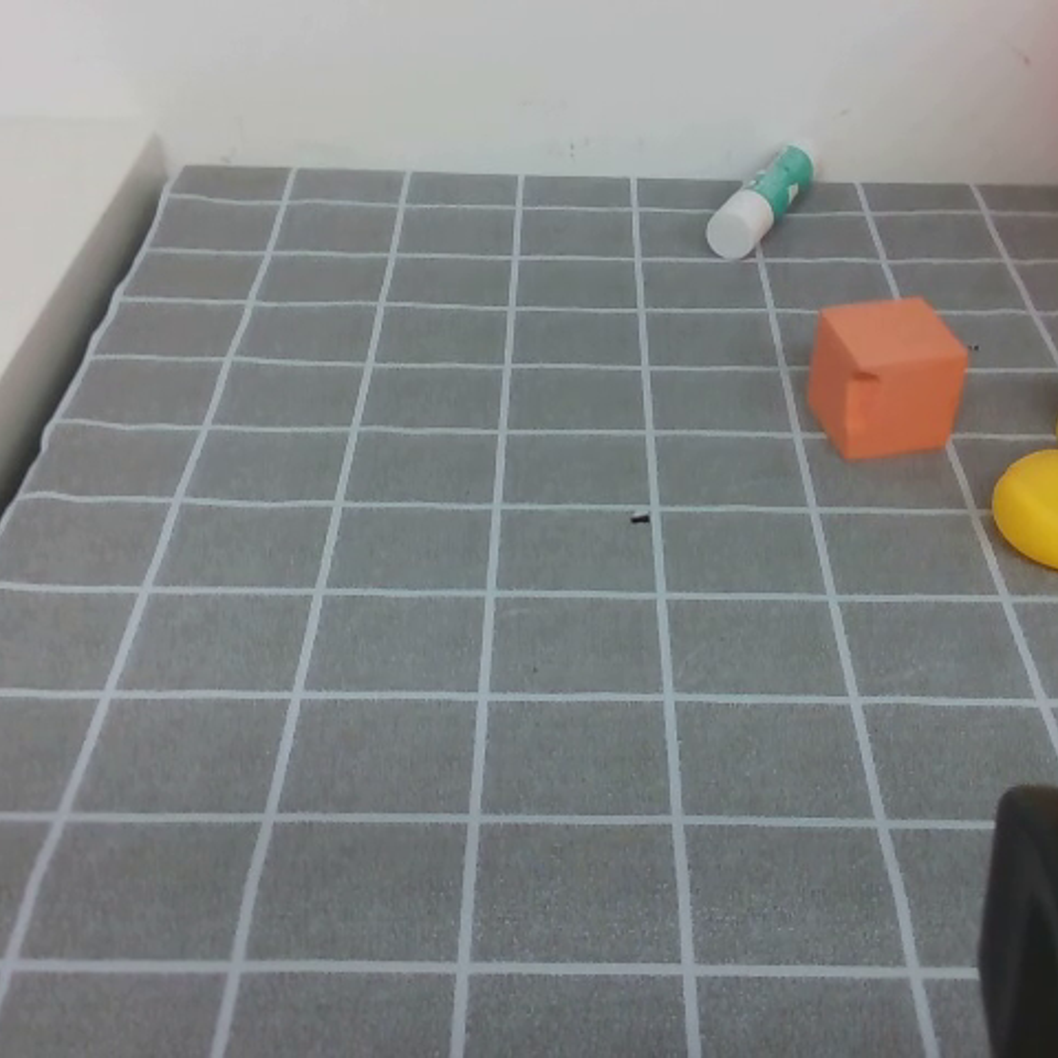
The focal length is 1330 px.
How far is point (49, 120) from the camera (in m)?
0.575
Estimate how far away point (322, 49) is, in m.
0.552
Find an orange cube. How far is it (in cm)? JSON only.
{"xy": [891, 364], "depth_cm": 40.8}
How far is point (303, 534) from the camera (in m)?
0.397
